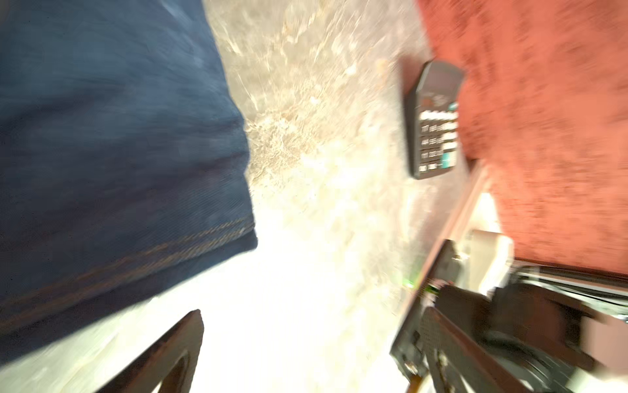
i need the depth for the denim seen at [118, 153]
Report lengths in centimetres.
Roughly 13.3 cm.
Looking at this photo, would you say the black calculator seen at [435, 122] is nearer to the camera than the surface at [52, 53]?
No.
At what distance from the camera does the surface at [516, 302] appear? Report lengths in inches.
Roughly 8.7 in.
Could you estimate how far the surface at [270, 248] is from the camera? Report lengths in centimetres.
Roughly 19.4 cm.
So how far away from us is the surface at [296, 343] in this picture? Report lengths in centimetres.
Roughly 20.6 cm.
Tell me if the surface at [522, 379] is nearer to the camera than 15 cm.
No.
